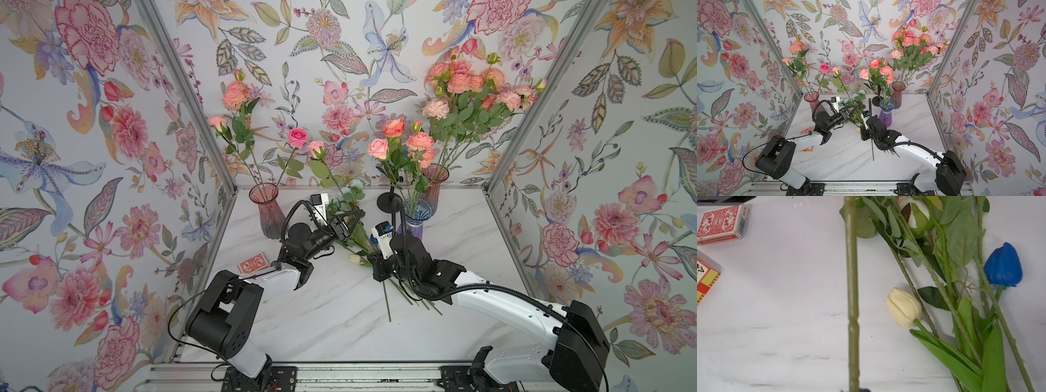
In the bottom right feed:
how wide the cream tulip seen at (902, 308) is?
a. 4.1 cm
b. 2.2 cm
a.
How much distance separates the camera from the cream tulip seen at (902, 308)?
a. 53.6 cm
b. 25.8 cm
b.
